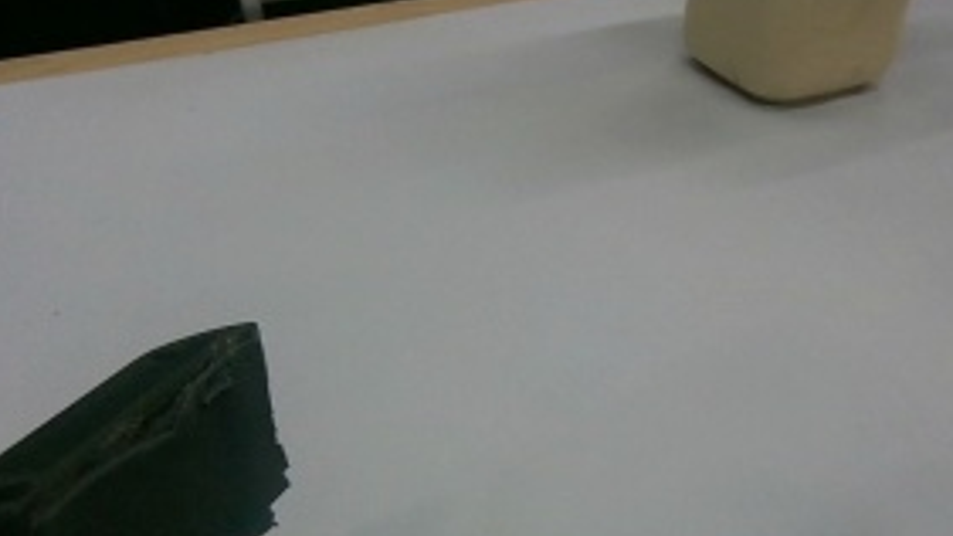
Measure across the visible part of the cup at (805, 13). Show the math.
Physical size ~ 9.6 cm
Opposite edges: (686, 13), (903, 13)
Size in pixels = 903 - 686 = 217 px
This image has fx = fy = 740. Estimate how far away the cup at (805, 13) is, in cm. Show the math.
Depth = focal length * physical size / size in pixels = 740 * 9.6 / 217 = 32.7 cm
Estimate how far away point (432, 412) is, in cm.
19.6
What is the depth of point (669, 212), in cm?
27.1
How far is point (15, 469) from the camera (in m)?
0.059
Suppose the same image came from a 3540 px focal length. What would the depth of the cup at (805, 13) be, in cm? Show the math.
Depth = focal length * physical size / size in pixels = 3540 * 9.6 / 217 = 156.6 cm
